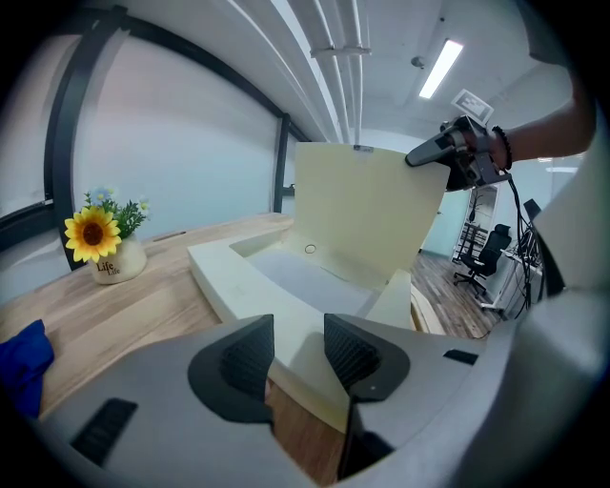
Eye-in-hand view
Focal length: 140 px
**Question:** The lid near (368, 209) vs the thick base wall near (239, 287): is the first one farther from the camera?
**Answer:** Yes.

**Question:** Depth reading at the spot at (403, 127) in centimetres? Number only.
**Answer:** 219.0

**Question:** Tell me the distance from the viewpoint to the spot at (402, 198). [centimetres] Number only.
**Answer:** 21.4

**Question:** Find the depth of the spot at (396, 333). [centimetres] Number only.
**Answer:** 5.7

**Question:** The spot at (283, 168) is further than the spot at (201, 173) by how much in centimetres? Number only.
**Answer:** 75.8

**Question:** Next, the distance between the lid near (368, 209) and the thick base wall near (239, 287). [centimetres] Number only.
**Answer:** 24.9

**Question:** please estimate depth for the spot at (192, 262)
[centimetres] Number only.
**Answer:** 19.7

